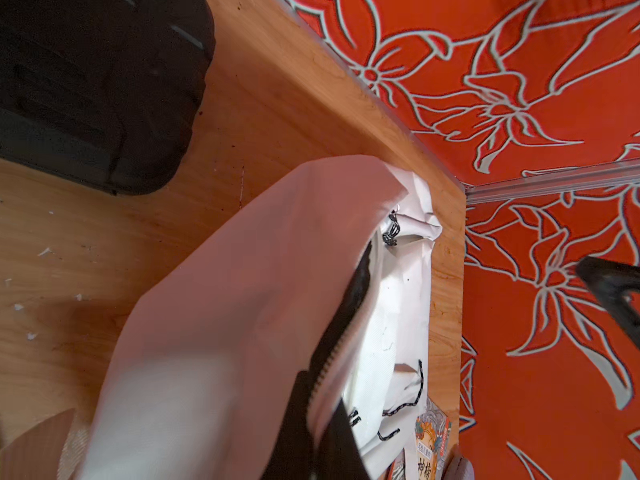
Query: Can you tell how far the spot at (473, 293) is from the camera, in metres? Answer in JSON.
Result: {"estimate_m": 0.687}
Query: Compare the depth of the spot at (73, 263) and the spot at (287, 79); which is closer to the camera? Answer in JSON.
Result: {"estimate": "spot at (73, 263)"}
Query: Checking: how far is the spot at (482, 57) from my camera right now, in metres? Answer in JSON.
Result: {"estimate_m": 0.365}
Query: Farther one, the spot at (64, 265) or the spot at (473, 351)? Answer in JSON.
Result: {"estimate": "spot at (473, 351)"}
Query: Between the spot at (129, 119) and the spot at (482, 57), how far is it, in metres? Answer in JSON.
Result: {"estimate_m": 0.429}
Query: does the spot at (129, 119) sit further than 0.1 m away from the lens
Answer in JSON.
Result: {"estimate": true}
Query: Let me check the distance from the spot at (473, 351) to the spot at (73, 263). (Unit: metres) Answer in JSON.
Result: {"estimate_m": 0.755}
